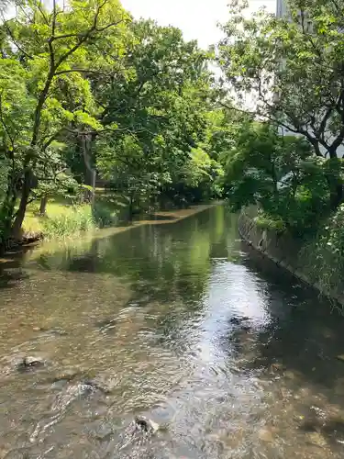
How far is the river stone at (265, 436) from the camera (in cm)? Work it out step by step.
Edge pixels: (258, 435), (272, 435)
True size ≈ 19.9 cm
Apparent size = 272 - 258 = 14 px
Focal length ≈ 430 px
Depth = focal length · true size / apparent size = 430 · 19.9 / 14 = 611.2 cm
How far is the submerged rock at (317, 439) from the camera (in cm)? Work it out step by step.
Edge pixels: (306, 436), (327, 443)
True size ≈ 30.1 cm
Apparent size = √((327 - 306)² + (443 - 436)²) = 22 px
Depth = focal length · true size / apparent size = 430 · 30.1 / 22 = 588.3 cm
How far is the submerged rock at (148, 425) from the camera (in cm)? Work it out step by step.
Edge pixels: (134, 421), (159, 428)
True size ≈ 37.6 cm
Apparent size = √((159 - 134)² + (428 - 421)²) = 26 px
Depth = focal length · true size / apparent size = 430 · 37.6 / 26 = 621.8 cm
